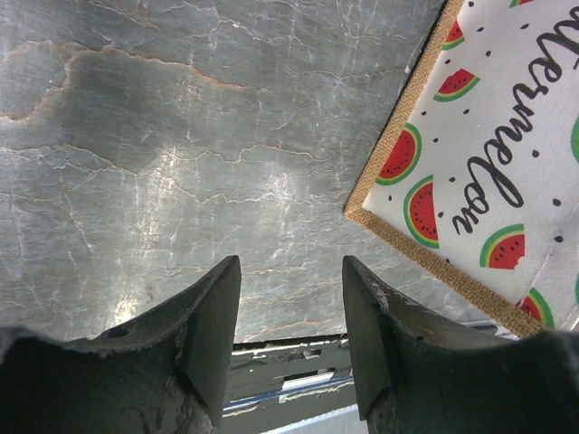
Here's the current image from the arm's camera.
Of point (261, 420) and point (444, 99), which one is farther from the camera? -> point (261, 420)
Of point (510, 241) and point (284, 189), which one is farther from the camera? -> point (284, 189)
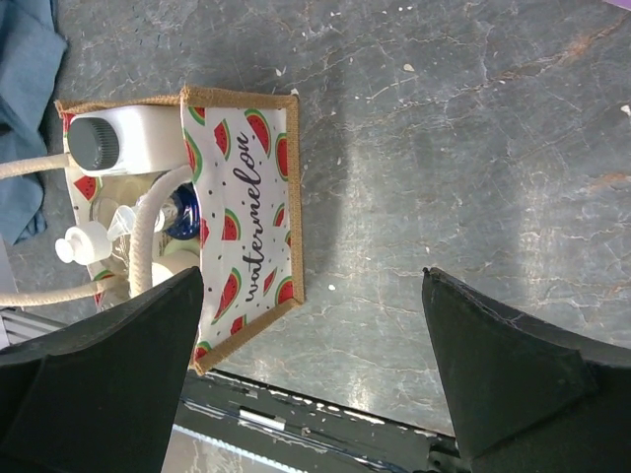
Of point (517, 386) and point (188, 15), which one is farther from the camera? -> point (188, 15)
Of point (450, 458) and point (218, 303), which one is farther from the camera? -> point (450, 458)
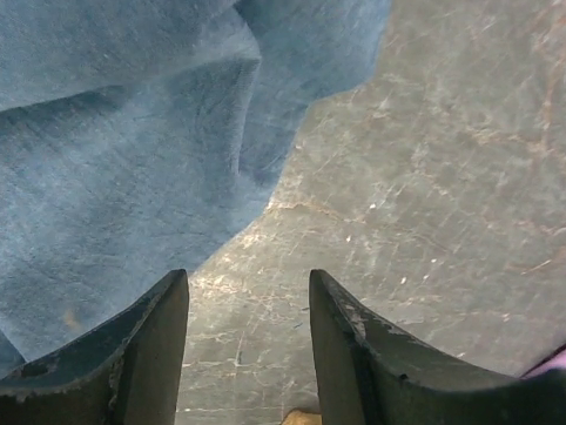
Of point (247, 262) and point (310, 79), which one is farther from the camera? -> point (247, 262)
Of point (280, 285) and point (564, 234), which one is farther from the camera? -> point (564, 234)
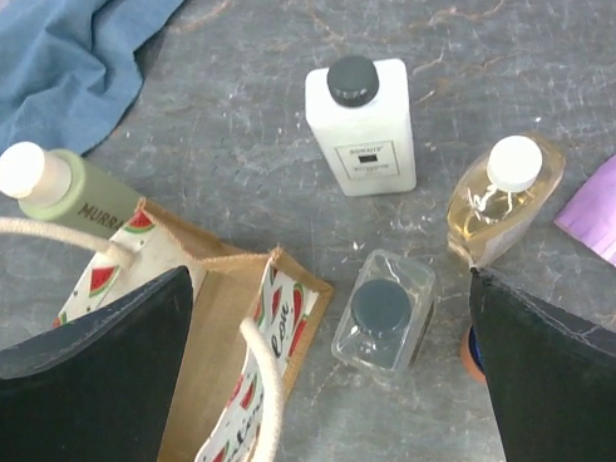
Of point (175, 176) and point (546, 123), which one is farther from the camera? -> point (175, 176)
